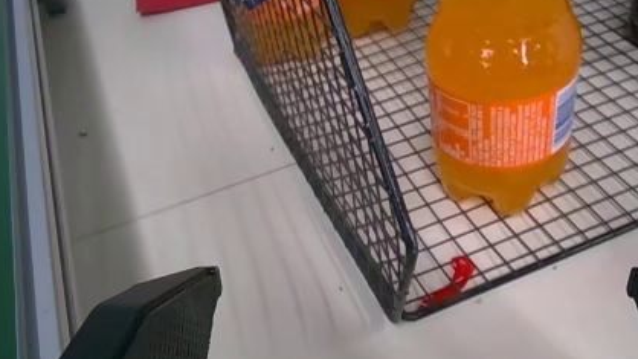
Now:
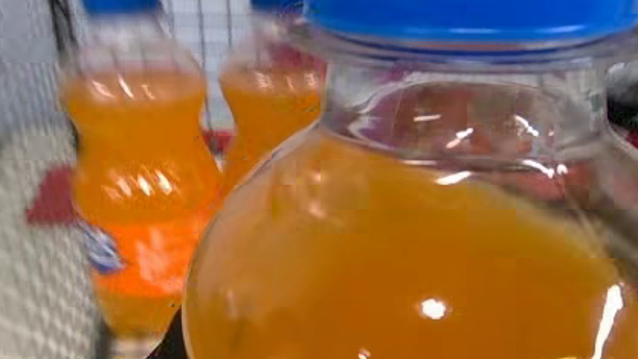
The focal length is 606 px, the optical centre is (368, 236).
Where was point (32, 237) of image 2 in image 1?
[153, 22]
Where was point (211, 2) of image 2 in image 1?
out of view
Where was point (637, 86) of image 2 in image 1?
out of view
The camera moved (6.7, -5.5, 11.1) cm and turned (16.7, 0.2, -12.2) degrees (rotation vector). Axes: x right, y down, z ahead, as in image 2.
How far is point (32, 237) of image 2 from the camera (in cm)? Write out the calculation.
Match in image 1: (153, 22)
Lens distortion: small
Corrected for the turn = (153, 22) rotated by (-16.7, -0.2, 12.2) degrees = (194, 168)
Shift in x = 194 - 32 = 162 px
Pixels from centre = 194 - 368 = -174 px
Depth = (focal length × move right - pixels from centre × move ahead) / shift = (606 × 6.7 - (-174) × 11.1) / 162 = (4060.2 - (-1931.4)) / 162 = 5991.6 / 162 = 37.0 cm
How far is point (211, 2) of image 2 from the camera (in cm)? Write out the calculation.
Match in image 1: out of view, so can't triangulate
Estimated depth ≈ 62.8 cm
